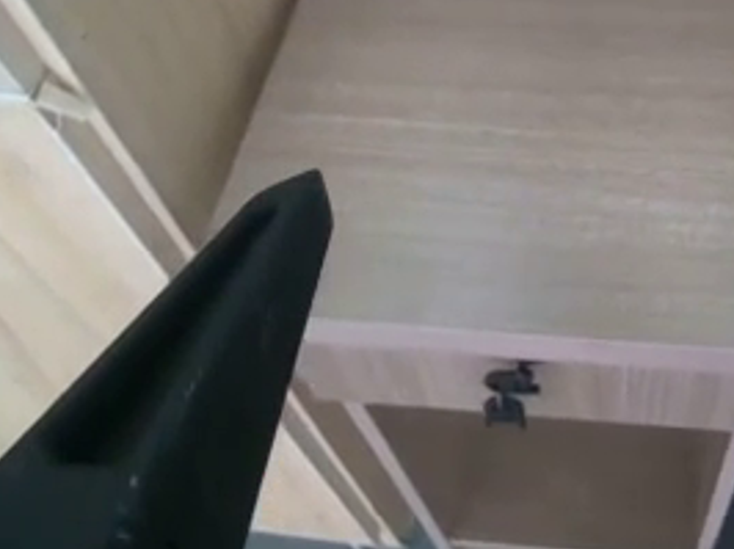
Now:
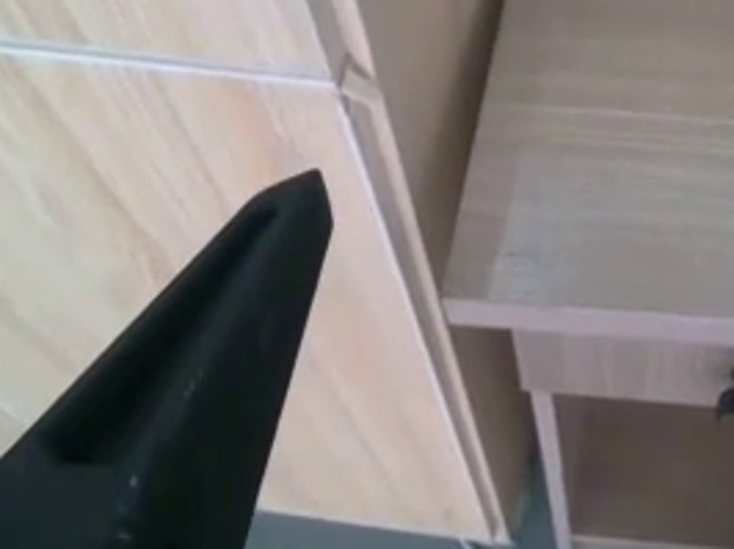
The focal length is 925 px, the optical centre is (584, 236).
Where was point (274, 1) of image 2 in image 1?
out of view
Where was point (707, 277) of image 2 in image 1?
[447, 285]
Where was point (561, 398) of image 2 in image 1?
[372, 407]
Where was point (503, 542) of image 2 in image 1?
[392, 545]
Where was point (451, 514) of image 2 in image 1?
[324, 518]
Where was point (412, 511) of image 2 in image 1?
[288, 516]
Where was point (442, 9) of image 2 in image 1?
[200, 20]
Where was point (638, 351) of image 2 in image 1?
[400, 359]
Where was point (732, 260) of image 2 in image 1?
[474, 268]
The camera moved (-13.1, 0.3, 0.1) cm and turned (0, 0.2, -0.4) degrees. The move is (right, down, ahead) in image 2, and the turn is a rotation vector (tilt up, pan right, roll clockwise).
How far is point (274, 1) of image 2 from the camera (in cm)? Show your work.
Same point in image 1: out of view, so can't triangulate
Depth by eye ≈ 35.1 cm
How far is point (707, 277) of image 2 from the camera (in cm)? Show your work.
Same point in image 1: (447, 285)
Lens distortion: small
With the camera's turn undone = (447, 285) rotated by (0, -0.2, 0.4) degrees = (443, 284)
Parallax in x = 443 - 707 = -264 px
Pixels from centre = 443 - 584 = -141 px
Depth = (focal length · move right - pixels from centre · move ahead) / parallax = (925 · (-13.1) - (-141) · 0.1) / (-264) = (-12117.5 - (-14.1)) / (-264) = -12103.4 / (-264) = 45.8 cm
